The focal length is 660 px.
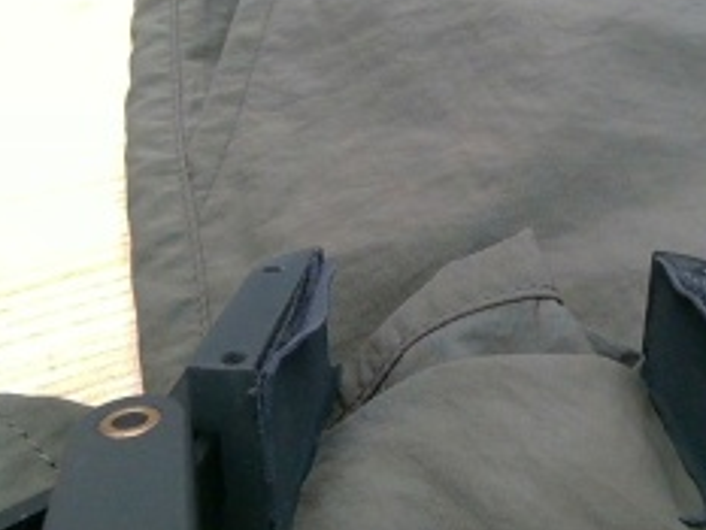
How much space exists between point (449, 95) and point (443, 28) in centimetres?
2.3

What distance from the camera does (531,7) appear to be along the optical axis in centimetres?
16.1

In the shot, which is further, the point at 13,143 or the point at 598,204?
the point at 13,143

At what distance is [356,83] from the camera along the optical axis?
15.0 centimetres

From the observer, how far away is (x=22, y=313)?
0.446 feet

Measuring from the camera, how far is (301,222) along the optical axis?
12.2 cm

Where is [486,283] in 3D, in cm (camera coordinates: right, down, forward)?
(2.1, 0.3, 10.2)

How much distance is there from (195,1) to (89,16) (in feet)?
0.098

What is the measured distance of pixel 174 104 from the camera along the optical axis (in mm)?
151

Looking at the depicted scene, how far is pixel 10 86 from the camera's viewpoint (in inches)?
6.70

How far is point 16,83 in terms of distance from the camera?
0.170 m

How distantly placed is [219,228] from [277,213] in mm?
11

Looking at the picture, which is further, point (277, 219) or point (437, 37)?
point (437, 37)

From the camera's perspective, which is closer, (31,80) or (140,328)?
(140,328)

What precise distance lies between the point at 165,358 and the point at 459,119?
0.251ft

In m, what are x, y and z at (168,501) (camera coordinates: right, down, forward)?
(-0.015, 0.020, 0.057)

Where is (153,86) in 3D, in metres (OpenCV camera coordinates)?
(-0.046, -0.042, 0.161)

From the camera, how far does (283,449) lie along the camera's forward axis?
0.074 meters

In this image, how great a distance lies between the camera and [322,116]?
144mm

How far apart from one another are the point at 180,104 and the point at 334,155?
0.130 feet

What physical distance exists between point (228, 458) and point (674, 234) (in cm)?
8.9
